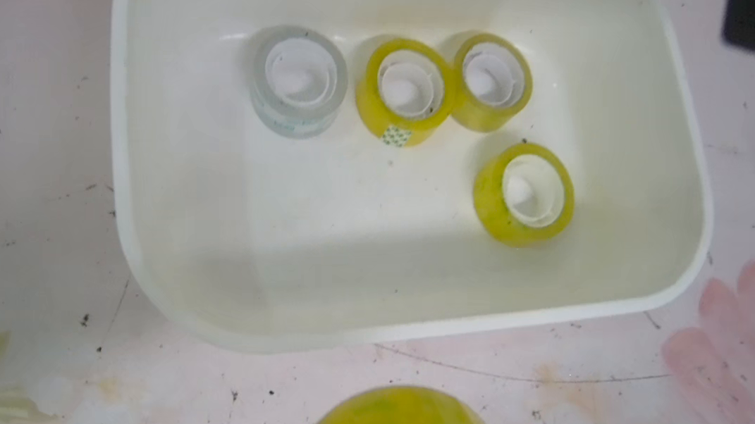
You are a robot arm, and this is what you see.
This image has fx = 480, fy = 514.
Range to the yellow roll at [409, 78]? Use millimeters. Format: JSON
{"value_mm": 259}

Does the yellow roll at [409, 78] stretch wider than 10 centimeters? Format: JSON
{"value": false}

